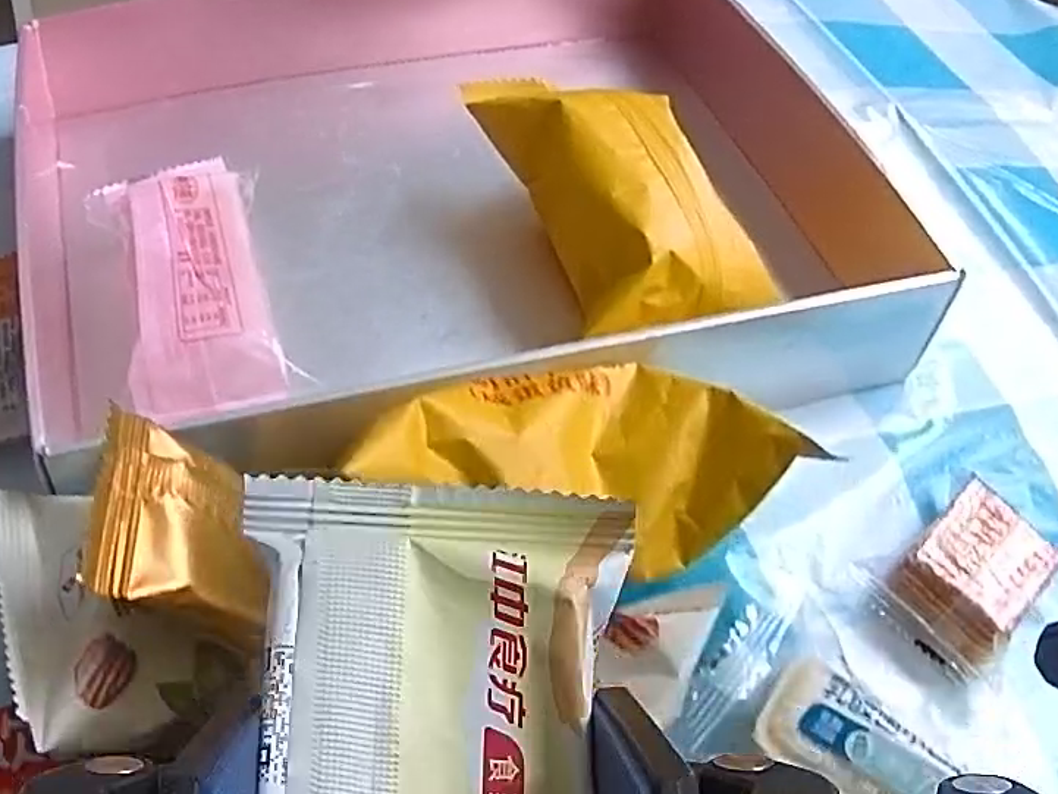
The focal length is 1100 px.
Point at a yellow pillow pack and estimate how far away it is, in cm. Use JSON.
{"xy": [633, 210], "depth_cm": 29.3}
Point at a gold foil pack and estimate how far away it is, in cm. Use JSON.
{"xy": [172, 545], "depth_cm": 19.9}
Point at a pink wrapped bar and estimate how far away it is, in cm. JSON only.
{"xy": [200, 275], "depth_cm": 29.2}
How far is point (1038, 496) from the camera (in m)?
0.298
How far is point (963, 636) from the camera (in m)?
0.257
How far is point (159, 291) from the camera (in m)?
0.288
